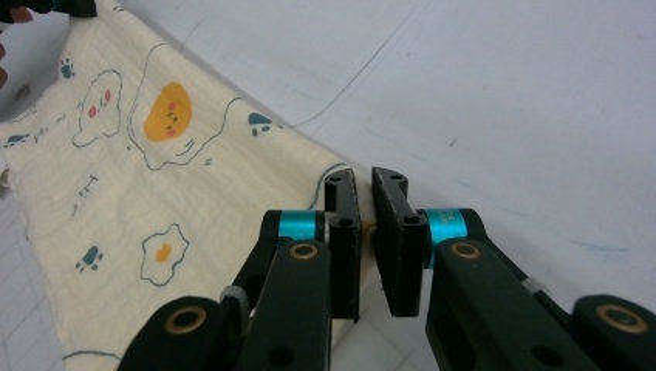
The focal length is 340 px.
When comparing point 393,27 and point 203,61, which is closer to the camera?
point 393,27

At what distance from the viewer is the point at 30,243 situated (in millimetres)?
203

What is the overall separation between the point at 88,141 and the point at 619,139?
0.917ft

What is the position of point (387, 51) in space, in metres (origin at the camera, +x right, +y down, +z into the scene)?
(0.030, -0.066, 0.163)

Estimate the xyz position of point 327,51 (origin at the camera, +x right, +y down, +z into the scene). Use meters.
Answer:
(0.000, -0.071, 0.178)

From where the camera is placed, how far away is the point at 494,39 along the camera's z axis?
144 millimetres

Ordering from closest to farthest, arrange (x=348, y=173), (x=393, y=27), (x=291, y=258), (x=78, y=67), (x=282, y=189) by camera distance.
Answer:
(x=291, y=258) < (x=348, y=173) < (x=282, y=189) < (x=393, y=27) < (x=78, y=67)

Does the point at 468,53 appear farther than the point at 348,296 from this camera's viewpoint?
Yes

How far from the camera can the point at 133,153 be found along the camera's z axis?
0.650 ft

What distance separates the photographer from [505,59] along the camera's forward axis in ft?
0.454

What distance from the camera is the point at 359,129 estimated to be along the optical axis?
0.493 feet

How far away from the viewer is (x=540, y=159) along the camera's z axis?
0.385 ft

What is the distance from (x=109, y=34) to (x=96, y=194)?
0.419 ft

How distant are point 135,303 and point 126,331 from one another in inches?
0.50

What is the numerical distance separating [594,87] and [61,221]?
0.272 meters

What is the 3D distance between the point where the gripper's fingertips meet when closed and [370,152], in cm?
3.9

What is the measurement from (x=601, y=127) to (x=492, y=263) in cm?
8.7

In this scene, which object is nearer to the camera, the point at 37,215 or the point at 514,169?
the point at 514,169

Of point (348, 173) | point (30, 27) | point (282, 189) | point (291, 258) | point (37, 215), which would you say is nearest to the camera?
point (291, 258)

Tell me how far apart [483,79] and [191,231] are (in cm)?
14.5

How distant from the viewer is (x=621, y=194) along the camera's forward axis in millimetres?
105

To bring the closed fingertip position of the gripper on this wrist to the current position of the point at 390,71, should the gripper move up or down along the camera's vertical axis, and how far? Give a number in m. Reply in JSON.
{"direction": "up", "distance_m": 0.062}

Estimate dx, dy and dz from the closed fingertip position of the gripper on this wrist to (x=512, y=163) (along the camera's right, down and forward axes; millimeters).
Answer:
(58, -17, 8)

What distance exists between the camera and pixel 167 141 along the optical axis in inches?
7.41

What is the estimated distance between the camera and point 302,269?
6.4 centimetres

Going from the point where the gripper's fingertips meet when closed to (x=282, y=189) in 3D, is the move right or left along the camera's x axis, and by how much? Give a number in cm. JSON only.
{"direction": "left", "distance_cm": 2.8}

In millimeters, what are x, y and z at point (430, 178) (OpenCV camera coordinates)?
(40, -3, 129)
